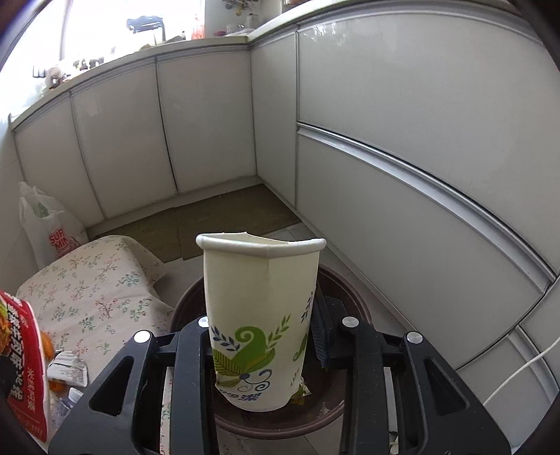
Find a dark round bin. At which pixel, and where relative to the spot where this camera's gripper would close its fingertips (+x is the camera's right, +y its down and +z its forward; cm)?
[336, 291], offset (7.9, 5.3, 16.4)

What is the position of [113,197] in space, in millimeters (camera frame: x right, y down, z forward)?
(-770, -140, 768)

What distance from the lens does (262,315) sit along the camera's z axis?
2.53 inches

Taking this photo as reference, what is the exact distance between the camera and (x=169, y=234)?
832 millimetres

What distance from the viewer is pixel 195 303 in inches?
10.85

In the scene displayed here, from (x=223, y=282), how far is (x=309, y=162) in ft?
1.984

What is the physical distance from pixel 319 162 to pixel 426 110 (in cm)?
35.2

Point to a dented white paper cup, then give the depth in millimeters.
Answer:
(261, 315), 64 millimeters

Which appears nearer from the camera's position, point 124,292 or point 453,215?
point 453,215

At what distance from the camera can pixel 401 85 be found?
0.269 metres

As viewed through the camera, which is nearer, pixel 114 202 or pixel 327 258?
pixel 327 258

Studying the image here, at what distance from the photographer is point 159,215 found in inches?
37.15

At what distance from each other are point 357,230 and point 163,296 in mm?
603

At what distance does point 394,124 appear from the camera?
319 mm

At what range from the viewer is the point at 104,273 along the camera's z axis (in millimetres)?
325

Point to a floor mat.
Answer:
(217,217)

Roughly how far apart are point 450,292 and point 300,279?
39.3 centimetres

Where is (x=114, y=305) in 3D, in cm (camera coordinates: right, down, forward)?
(-28.5, 13.3, 27.3)

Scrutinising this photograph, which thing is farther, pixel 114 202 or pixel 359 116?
pixel 114 202

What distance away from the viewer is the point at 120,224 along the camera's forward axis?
2.811 ft
